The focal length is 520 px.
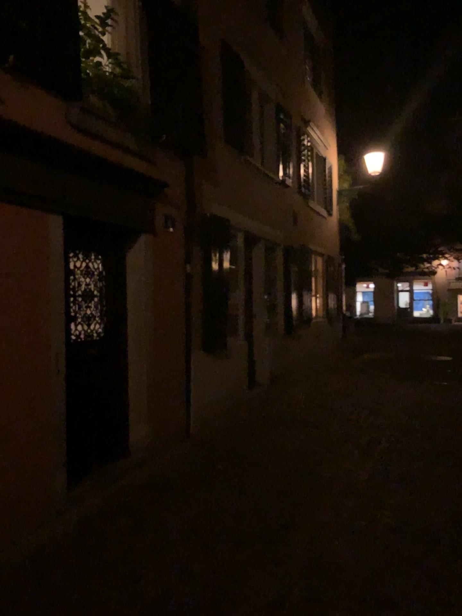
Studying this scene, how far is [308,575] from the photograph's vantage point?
2801 mm

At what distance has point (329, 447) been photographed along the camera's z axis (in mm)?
4922

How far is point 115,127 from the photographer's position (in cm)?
411

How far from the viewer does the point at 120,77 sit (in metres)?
4.11

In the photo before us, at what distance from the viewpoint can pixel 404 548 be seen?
3.01m

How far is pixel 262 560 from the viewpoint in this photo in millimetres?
2963

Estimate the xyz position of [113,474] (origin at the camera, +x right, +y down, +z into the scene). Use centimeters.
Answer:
(-95, 140, 418)

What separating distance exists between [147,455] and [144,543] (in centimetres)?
152

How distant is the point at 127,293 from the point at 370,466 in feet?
8.36

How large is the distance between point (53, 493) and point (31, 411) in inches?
24.1

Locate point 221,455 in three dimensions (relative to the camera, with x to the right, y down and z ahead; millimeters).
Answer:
(-79, 1405, 4734)

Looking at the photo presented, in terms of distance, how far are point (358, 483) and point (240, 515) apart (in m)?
1.04

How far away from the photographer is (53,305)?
11.5 ft

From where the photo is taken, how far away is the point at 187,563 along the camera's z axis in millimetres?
2951

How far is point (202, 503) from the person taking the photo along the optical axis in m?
3.73

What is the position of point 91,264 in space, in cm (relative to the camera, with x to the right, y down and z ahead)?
(-112, -30, 419)
